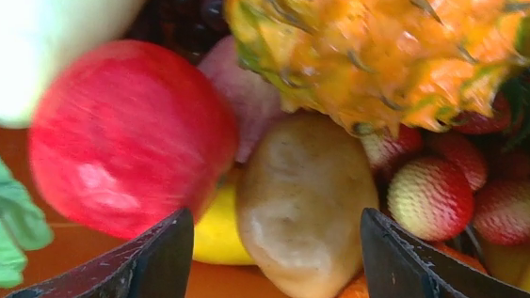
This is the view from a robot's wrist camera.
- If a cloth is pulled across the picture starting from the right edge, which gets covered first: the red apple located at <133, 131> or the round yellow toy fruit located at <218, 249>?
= the round yellow toy fruit
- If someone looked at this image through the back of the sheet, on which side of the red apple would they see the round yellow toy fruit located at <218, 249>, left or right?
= left
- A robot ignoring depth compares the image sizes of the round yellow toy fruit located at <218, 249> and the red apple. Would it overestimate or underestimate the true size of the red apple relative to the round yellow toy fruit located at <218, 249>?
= overestimate
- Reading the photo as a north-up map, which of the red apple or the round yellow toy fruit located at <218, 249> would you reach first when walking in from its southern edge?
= the round yellow toy fruit
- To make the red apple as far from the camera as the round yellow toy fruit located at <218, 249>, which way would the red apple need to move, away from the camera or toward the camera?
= away from the camera
